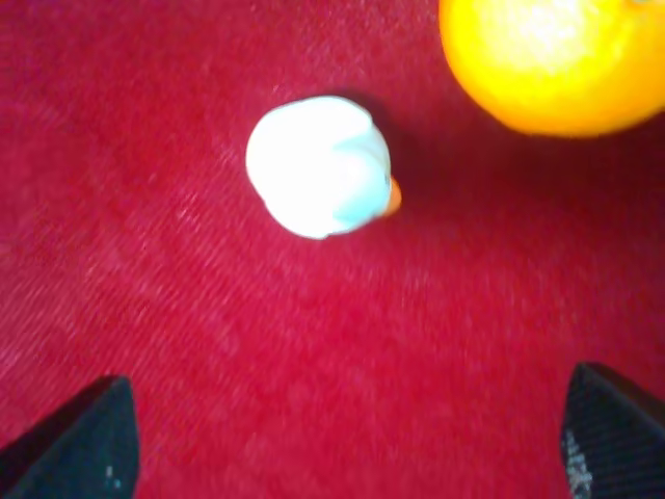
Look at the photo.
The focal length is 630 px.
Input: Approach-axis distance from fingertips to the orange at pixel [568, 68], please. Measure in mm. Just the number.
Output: 63
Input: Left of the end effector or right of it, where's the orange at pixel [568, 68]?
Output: right
